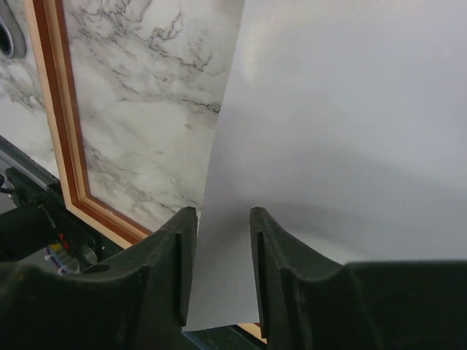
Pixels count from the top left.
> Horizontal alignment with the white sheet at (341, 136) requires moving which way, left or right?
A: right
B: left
A
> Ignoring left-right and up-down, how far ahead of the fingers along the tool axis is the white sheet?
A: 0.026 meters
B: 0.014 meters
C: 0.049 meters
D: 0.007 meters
A
